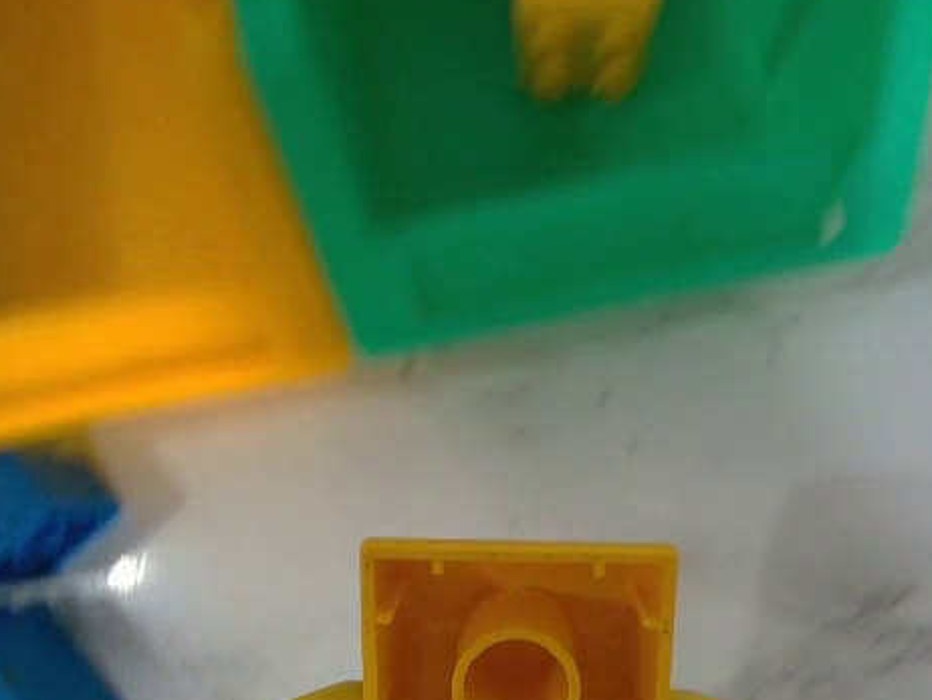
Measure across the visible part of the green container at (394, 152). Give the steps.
True size ~ 12.1 cm
Edge pixels: (281, 146), (918, 146)
Apparent size = 918 - 281 = 637 px
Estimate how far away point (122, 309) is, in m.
0.161
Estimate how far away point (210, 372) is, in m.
0.173
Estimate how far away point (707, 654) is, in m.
0.197
